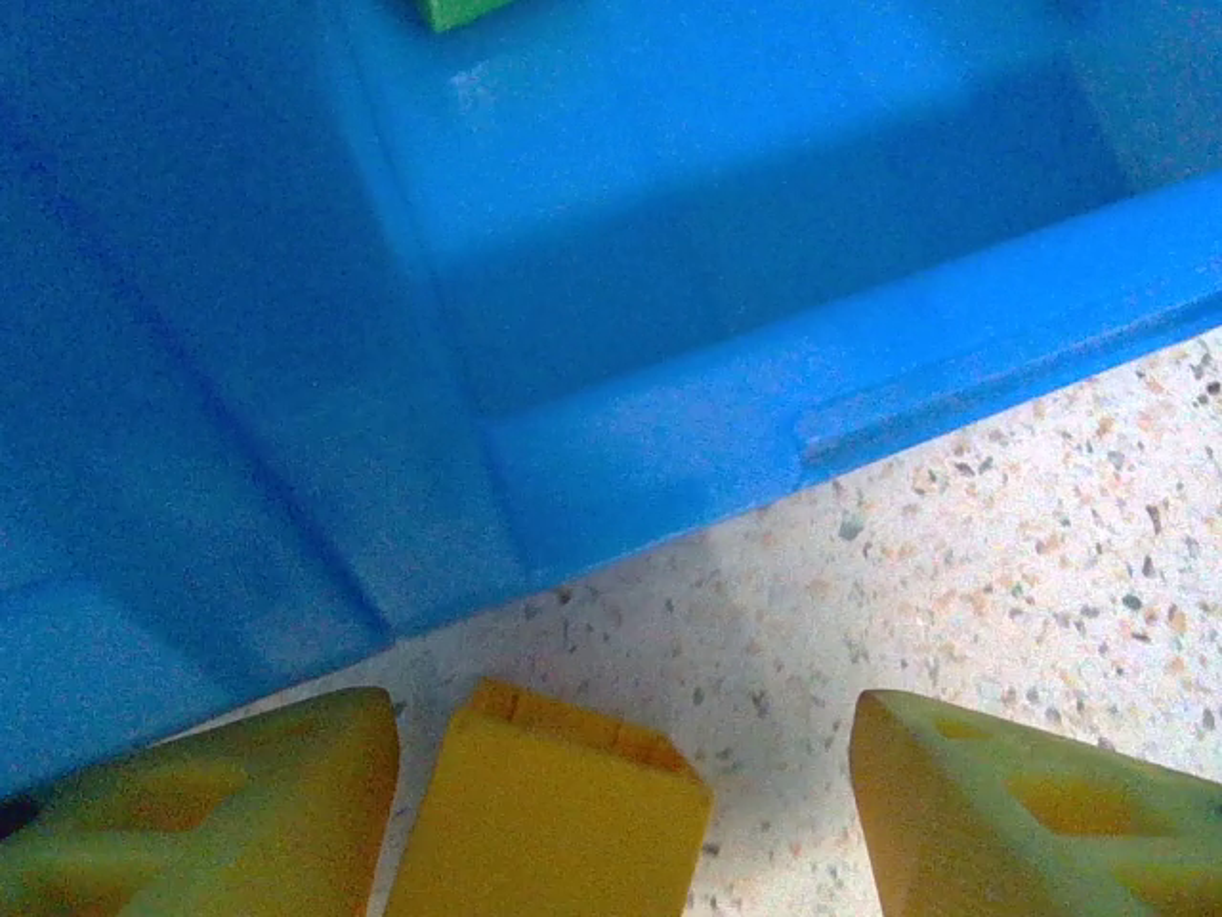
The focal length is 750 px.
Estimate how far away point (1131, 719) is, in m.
0.122
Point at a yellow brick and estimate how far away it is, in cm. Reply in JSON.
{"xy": [545, 812], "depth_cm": 8.7}
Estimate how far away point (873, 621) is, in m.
0.121
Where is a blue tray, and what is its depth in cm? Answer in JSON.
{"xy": [764, 402], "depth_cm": 6.5}
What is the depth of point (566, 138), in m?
0.126
